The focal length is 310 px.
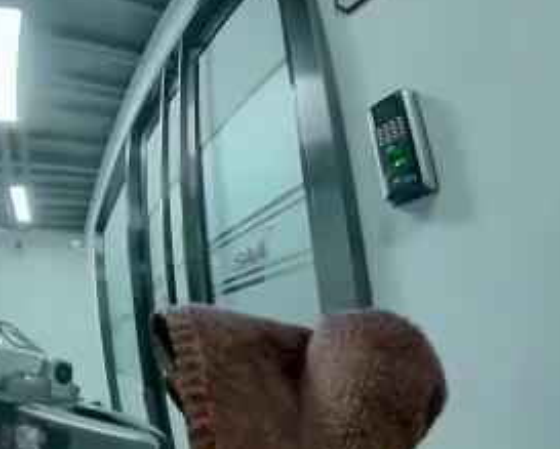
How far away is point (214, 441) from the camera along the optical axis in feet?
0.177

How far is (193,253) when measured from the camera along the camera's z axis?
1.283 m

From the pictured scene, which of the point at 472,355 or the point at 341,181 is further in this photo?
the point at 341,181

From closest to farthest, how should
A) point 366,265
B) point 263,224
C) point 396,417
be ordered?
point 396,417, point 366,265, point 263,224

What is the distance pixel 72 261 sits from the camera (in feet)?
15.541

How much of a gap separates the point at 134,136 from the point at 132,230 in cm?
74.1

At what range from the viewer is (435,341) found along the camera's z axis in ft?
1.374

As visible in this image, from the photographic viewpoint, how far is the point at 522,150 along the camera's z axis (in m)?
0.362

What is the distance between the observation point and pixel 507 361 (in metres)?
0.327

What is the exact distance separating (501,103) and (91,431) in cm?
58.5

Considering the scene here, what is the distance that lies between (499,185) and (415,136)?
0.515ft

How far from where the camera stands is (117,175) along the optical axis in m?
3.144

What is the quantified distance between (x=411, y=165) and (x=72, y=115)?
4025 mm

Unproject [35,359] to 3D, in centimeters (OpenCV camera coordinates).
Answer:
(-20.3, 9.6, 20.5)

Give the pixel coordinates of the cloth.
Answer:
(304, 447)

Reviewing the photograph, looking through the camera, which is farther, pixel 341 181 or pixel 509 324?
pixel 341 181

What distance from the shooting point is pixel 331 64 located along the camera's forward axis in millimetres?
700

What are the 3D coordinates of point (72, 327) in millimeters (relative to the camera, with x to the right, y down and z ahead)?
(-3313, 1427, 4299)
